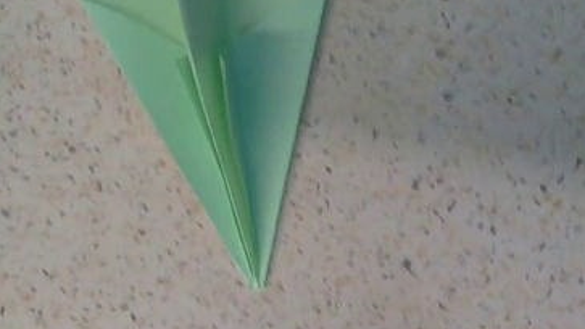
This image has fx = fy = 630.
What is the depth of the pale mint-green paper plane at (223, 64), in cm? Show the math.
Actual size ≈ 9.1 cm
Edge pixels: (103, 38), (306, 82)
Size in pixels = √((306 - 103)² + (82 - 38)²) = 208 px
Depth = focal length · actual size / size in pixels = 630 · 9.1 / 208 = 27.6 cm
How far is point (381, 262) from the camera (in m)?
0.25
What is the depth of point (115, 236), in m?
0.27
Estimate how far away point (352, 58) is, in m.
0.26
